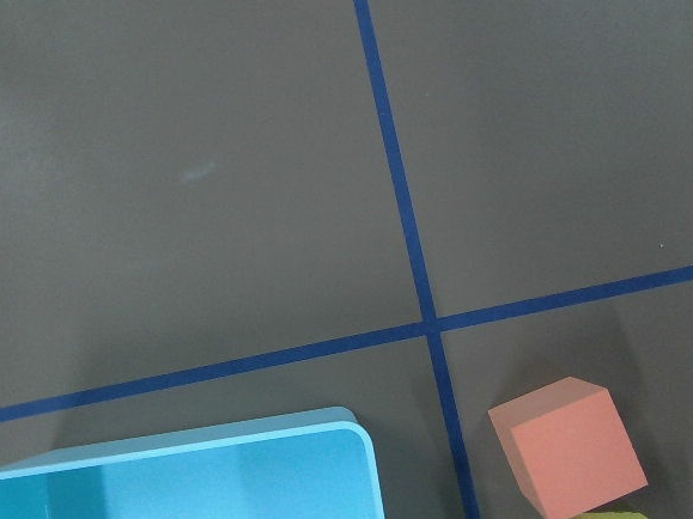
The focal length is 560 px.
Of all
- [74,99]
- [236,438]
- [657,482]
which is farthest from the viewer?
[74,99]

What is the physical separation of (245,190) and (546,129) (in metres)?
0.221

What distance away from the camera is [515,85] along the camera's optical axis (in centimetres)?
40.7

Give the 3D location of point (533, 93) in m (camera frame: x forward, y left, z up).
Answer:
(0.407, -0.135, 0.120)

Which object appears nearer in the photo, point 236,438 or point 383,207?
point 236,438

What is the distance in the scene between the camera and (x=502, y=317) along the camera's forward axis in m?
0.395

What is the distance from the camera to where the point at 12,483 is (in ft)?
1.180

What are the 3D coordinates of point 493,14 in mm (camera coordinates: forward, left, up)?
(411, -107, 179)

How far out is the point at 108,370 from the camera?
0.396 m

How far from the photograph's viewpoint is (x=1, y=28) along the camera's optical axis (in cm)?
41.6

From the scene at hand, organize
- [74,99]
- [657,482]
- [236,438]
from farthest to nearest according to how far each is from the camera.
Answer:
[74,99] → [657,482] → [236,438]

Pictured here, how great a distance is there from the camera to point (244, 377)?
0.394m

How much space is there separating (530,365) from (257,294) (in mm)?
200

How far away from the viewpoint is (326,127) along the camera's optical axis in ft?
1.334

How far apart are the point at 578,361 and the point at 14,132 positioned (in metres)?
0.443

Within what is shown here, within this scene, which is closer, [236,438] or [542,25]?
[236,438]

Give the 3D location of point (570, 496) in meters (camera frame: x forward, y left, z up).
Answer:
(0.329, -0.132, -0.141)

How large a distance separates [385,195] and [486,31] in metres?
0.141

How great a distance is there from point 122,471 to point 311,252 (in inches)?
8.10

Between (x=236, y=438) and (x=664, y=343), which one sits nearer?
(x=236, y=438)

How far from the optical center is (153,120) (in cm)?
40.8

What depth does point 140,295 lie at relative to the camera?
39.9 cm

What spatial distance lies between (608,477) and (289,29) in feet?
1.207
